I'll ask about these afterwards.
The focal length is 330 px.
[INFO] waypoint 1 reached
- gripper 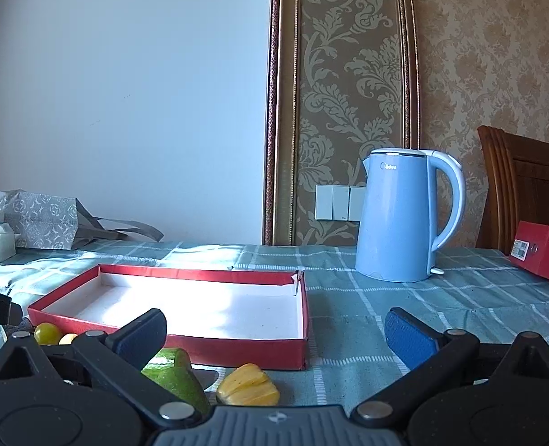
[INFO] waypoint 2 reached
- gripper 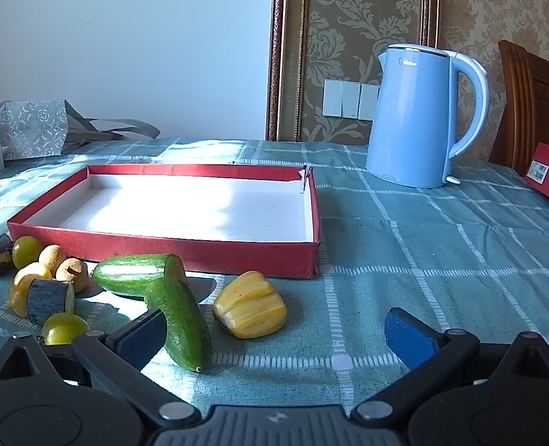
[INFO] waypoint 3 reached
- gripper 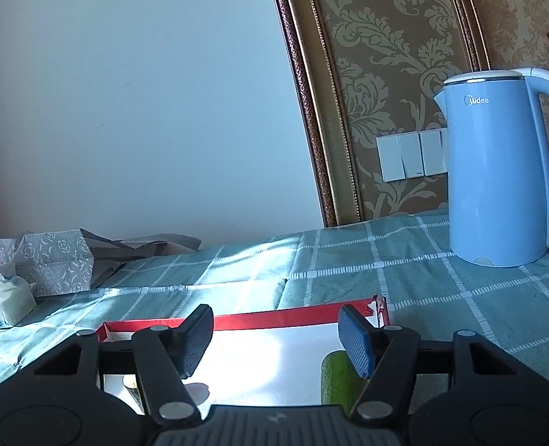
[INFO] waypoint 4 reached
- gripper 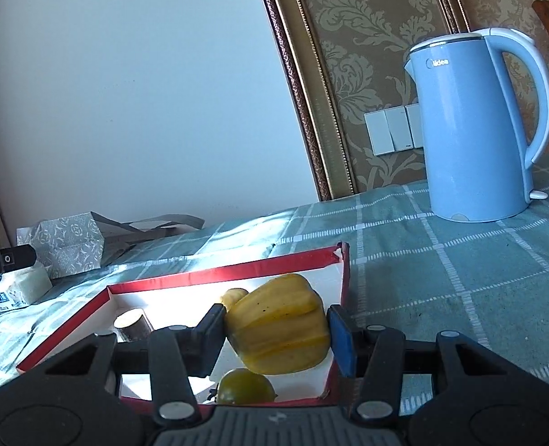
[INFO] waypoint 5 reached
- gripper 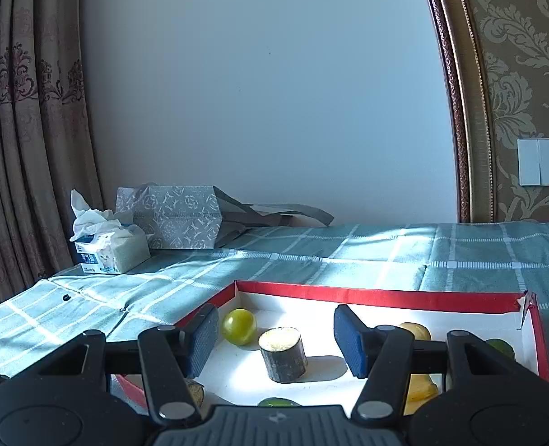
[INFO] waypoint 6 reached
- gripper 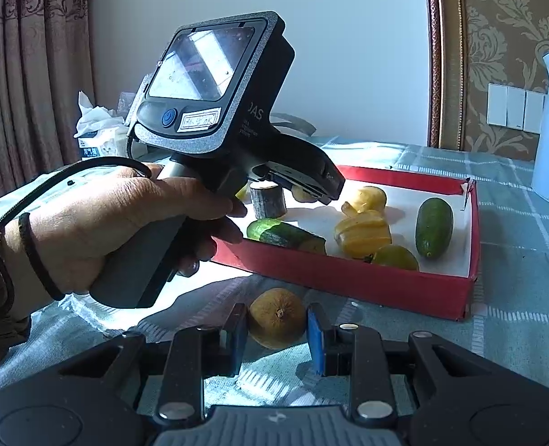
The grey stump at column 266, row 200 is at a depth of 32.5 cm.
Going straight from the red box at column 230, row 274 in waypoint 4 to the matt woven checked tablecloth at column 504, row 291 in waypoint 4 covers 27.0 cm.
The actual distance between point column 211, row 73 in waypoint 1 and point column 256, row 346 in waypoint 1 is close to 79.6 cm.
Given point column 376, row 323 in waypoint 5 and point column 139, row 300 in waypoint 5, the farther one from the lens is point column 139, row 300 in waypoint 5.
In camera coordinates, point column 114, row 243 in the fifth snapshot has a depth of 56.1 cm.
